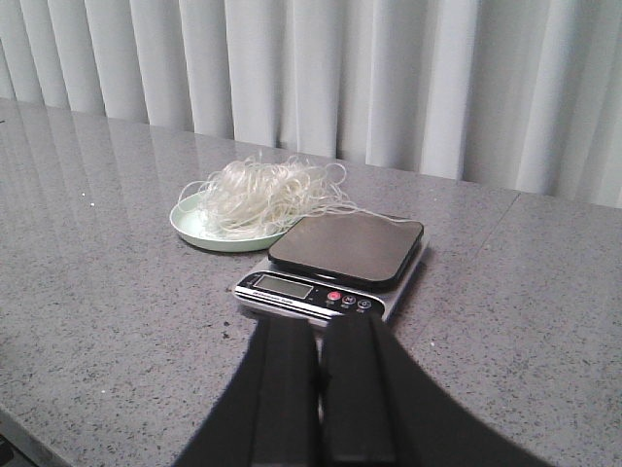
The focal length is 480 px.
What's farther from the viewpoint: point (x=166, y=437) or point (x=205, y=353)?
Point (x=205, y=353).
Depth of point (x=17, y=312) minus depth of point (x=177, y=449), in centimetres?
~14.3 cm.
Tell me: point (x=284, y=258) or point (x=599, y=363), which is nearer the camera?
Point (x=599, y=363).
